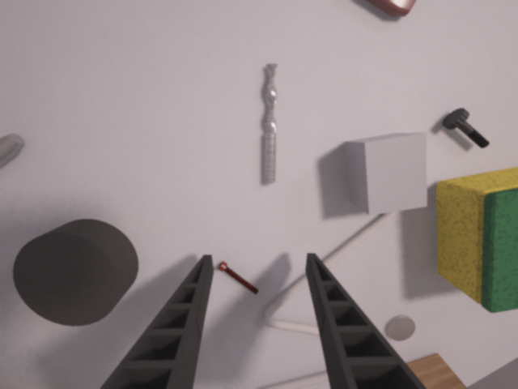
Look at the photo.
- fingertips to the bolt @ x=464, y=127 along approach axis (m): 0.030
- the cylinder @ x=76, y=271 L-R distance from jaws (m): left 0.099
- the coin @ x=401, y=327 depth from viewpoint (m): 0.172
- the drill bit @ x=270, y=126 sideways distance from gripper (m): right 0.006
